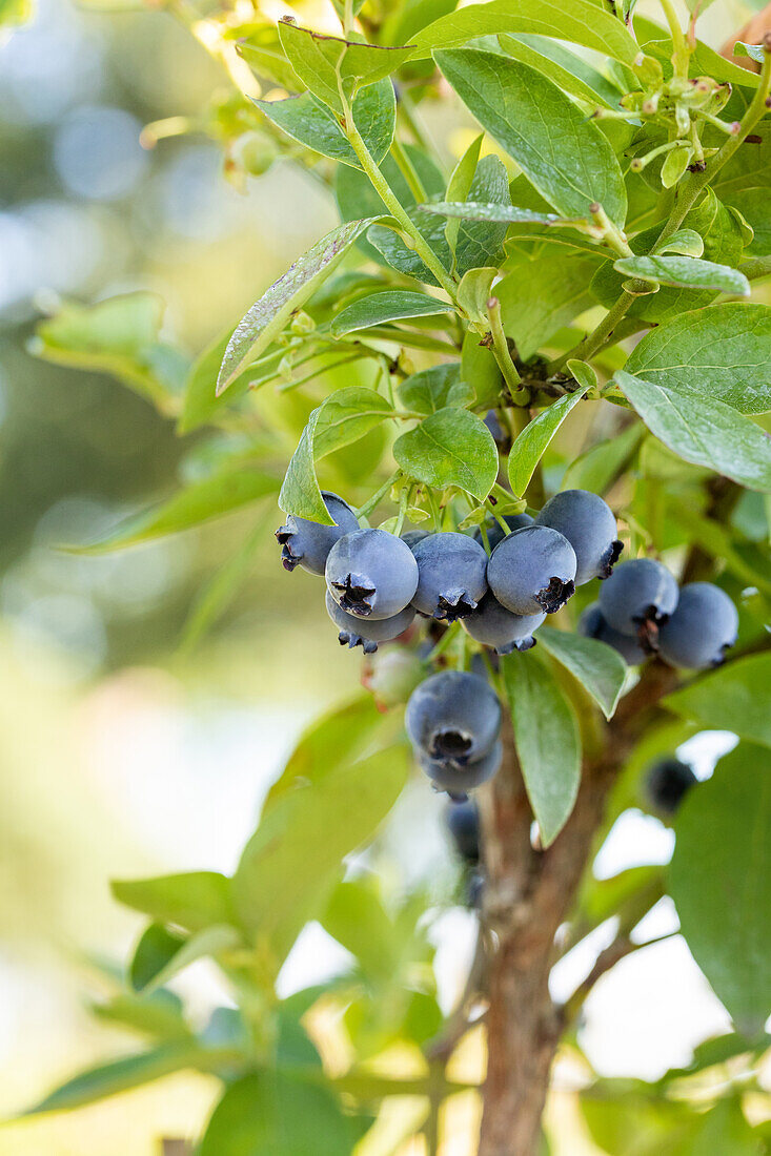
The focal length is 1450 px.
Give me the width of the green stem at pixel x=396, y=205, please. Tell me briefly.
Approximately 0.2 centimeters.
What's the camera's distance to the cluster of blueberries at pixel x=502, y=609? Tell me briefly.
I'd estimate 22.8 centimeters.
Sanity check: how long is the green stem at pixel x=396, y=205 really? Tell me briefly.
close to 3.5 centimeters
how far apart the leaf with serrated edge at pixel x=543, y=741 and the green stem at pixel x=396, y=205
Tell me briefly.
Roughly 10.0 centimeters.
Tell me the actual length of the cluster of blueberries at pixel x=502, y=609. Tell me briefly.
7.1 centimeters end to end.
